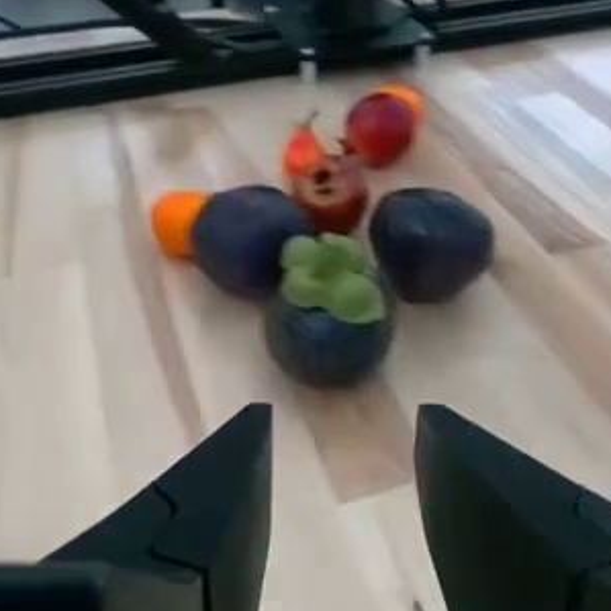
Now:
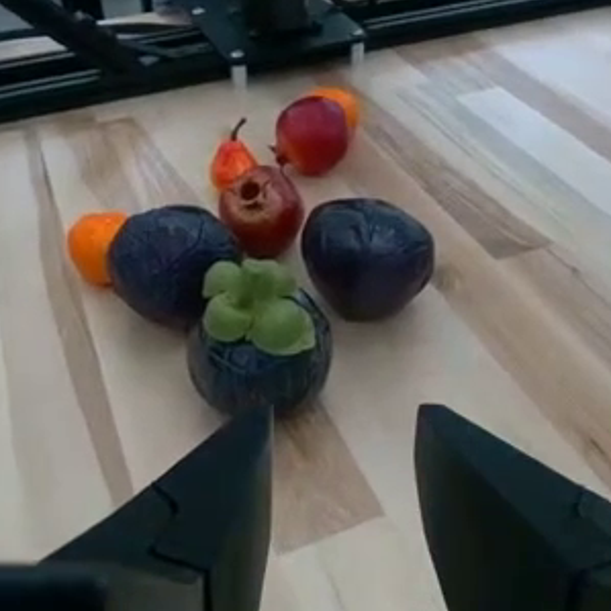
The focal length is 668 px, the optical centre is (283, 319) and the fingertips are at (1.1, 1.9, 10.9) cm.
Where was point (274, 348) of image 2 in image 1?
[347, 316]
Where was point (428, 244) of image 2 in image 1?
[489, 234]
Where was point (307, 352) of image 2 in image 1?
[377, 322]
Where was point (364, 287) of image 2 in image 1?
[426, 271]
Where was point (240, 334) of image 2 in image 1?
[316, 301]
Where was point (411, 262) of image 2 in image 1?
[472, 250]
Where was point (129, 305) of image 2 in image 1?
[207, 275]
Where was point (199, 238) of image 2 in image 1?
[275, 216]
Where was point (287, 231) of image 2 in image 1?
[356, 215]
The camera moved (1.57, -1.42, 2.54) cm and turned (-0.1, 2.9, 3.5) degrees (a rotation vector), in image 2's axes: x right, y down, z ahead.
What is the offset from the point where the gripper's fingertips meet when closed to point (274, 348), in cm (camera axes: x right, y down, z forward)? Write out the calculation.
Same point in image 1: (347, 316)
Lens distortion: small
Corrected for the turn = (347, 316) rotated by (0.1, -2.9, -3.5) degrees = (313, 312)
Shift in x = 313 - 274 = 39 px
Pixels from centre = 313 - 283 = 30 px
Depth = (focal length * move right - pixels from centre * move ahead) / shift = (668 * 1.57 - 30 * 2.54) / 39 = (1048.76 - 76.2) / 39 = 972.56 / 39 = 24.9 cm
Right of the camera = (x - centre x) * depth / focal length = (274 - 283) * 24.9 / 668 = -0.3 cm
Down from the camera = (y - centre y) * depth / focal length = (348 - 319) * 24.9 / 668 = 1.1 cm
From the fingertips = (right, down, depth) - fingertips = (-0.3, 1.1, 24.9) - (1.1, 1.9, 10.9) = (-1.4, -0.8, 14.0) cm
Between the fingers? no
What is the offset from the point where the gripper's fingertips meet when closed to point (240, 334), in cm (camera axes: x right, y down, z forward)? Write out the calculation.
Same point in image 1: (316, 301)
Lens distortion: small
Corrected for the turn = (316, 301) rotated by (0.1, -2.9, -3.5) degrees = (281, 299)
Shift in x = 281 - 240 = 41 px
Pixels from centre = 281 - 283 = -2 px
Depth = (focal length * move right - pixels from centre * move ahead) / shift = (668 * 1.57 - (-2) * 2.54) / 41 = (1048.76 - (-5.08)) / 41 = 1053.84 / 41 = 25.7 cm
Right of the camera = (x - centre x) * depth / focal length = (240 - 283) * 25.7 / 668 = -1.7 cm
Down from the camera = (y - centre y) * depth / focal length = (334 - 319) * 25.7 / 668 = 0.6 cm
From the fingertips = (right, down, depth) - fingertips = (-1.7, 0.6, 25.7) - (1.1, 1.9, 10.9) = (-2.8, -1.3, 14.8) cm
Between the fingers? no
